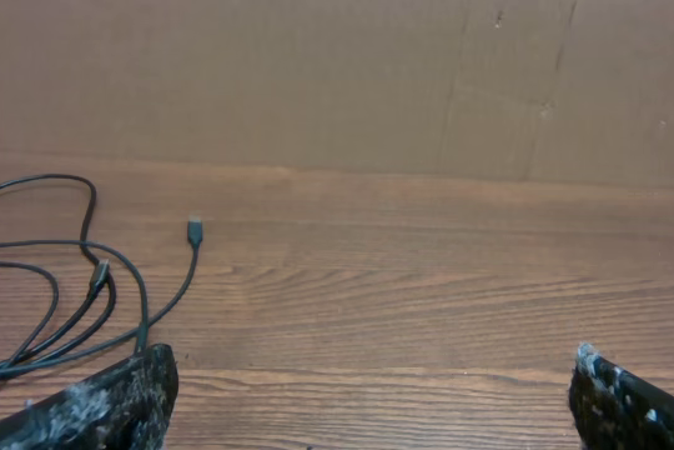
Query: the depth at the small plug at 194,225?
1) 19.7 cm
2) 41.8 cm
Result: 2) 41.8 cm
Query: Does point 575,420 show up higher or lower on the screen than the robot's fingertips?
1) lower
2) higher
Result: 1) lower
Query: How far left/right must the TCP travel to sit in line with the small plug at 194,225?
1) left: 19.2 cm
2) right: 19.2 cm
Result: 1) left: 19.2 cm
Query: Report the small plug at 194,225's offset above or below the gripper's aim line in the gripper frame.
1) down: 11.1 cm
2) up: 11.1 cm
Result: 1) down: 11.1 cm
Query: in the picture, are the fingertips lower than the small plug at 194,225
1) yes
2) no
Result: 1) yes
